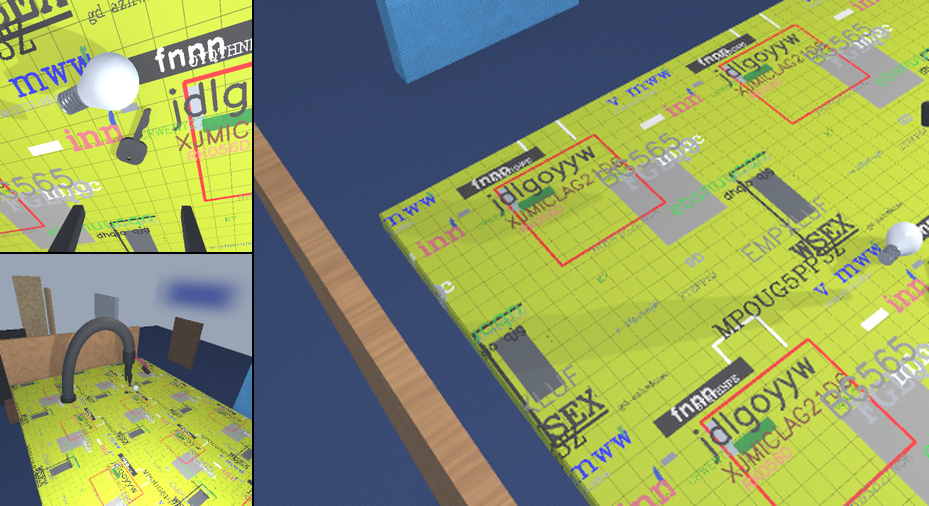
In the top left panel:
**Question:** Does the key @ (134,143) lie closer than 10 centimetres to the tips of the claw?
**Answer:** yes

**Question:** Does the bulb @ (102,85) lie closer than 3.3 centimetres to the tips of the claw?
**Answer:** no

